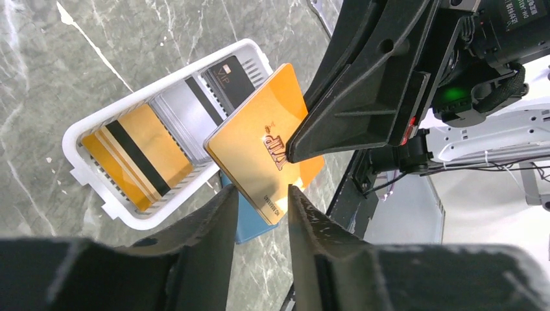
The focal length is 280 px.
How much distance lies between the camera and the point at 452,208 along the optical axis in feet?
3.830

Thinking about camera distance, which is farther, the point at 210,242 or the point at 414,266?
the point at 210,242

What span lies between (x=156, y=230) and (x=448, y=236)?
1187 millimetres

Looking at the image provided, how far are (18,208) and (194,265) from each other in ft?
0.783

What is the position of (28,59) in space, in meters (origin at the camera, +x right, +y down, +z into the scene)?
(-0.208, -0.083, 0.235)

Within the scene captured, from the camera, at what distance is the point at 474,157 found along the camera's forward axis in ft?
2.511

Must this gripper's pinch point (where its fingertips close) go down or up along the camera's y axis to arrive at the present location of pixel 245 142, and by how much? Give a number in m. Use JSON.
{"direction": "up", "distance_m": 0.024}

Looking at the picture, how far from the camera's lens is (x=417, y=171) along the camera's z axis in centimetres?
56.8

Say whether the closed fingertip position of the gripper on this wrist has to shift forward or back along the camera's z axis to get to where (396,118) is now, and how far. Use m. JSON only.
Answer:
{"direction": "forward", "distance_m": 0.035}

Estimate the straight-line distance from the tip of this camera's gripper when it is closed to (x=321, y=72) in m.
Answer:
0.078

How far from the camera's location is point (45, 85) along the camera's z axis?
0.240 meters

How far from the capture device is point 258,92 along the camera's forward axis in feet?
0.407

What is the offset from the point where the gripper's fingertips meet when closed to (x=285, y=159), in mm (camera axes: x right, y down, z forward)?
(12, -16, 2)

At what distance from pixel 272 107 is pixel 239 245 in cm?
26.6

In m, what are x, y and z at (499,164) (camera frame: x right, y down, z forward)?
(0.629, 0.019, 0.772)

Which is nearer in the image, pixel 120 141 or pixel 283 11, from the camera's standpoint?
pixel 120 141

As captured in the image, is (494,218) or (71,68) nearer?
(71,68)

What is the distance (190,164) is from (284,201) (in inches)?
7.16

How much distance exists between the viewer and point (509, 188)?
1.002 metres

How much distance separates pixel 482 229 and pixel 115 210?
4.754 ft

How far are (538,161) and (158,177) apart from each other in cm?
96.1

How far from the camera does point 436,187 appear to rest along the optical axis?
1.117m

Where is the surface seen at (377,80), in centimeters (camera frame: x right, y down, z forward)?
(6.4, -4.8, 17.2)

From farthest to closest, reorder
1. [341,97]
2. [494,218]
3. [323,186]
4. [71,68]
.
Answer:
[494,218] → [323,186] → [71,68] → [341,97]

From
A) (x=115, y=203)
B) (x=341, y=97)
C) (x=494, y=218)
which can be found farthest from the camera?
(x=494, y=218)

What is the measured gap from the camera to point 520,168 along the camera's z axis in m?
0.775

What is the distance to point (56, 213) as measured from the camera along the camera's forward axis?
23.1cm
